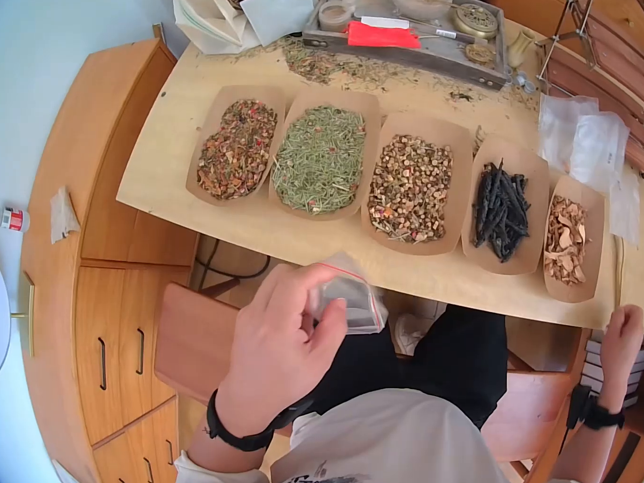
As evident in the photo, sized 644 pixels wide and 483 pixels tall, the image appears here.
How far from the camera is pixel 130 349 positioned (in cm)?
76.9

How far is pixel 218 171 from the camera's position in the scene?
354 millimetres

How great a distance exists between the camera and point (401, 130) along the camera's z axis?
35.1 cm

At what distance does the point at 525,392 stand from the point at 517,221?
543mm

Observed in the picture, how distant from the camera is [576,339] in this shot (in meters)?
0.669

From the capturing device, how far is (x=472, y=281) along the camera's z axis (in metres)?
0.327

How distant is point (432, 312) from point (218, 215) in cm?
87.0

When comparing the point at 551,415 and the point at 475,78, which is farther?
the point at 551,415

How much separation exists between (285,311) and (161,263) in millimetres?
877

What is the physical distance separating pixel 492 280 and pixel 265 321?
0.941 ft

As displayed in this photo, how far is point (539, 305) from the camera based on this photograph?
311 millimetres

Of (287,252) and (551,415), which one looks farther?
(551,415)

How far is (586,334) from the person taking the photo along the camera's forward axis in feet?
2.133

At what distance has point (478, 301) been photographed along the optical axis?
0.325 meters

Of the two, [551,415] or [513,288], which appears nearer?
[513,288]

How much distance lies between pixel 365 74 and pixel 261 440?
0.465m

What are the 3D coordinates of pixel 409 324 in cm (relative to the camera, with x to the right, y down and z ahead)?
(30.2, 29.6, 96.3)

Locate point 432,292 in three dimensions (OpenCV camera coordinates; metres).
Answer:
(0.133, 0.064, 0.335)

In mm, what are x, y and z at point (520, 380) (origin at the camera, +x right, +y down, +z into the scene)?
(477, 361, 540)

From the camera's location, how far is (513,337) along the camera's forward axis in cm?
86.7

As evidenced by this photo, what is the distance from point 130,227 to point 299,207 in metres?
0.639
